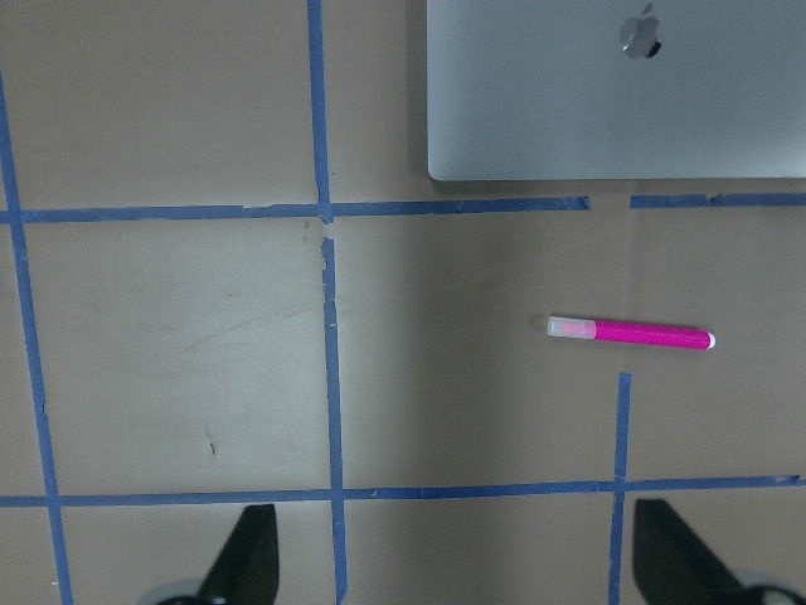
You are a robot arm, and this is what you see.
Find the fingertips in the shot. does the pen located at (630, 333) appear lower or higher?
higher
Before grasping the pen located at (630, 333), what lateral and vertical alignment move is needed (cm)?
right by 16.5 centimeters, up by 0.3 centimeters
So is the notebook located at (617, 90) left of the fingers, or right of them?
right
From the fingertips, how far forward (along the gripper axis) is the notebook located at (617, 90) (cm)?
28.9 centimeters
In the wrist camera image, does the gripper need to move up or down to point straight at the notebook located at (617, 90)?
up
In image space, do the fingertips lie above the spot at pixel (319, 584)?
yes
